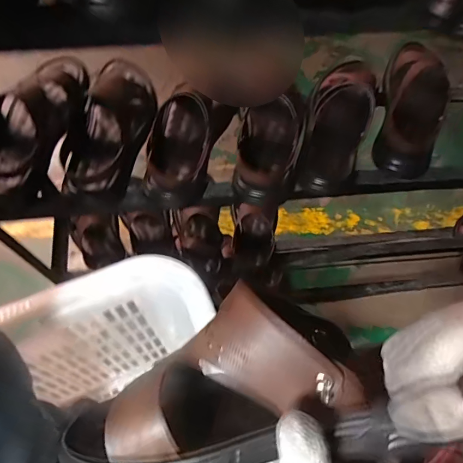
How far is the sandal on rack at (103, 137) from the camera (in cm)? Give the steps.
Opposite edges: (135, 64), (80, 195)
Actual size ≈ 22.3 cm
Size in pixels = √((135 − 80)² + (195 − 64)²) = 142 px
Focal length ≈ 390 px
Distance from the camera = focal length × actual size / size in pixels = 390 × 22.3 / 142 = 61.2 cm
